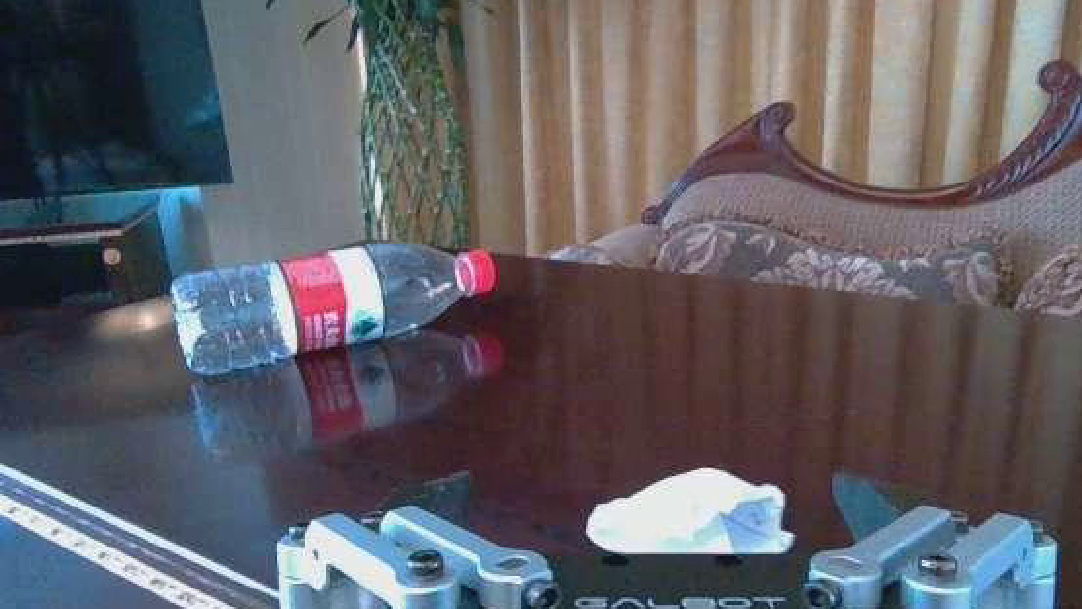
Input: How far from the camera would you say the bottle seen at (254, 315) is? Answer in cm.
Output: 45.9 cm
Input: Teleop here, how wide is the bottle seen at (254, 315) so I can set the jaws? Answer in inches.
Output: 2.4 in
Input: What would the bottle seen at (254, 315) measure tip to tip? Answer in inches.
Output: 8.1 in
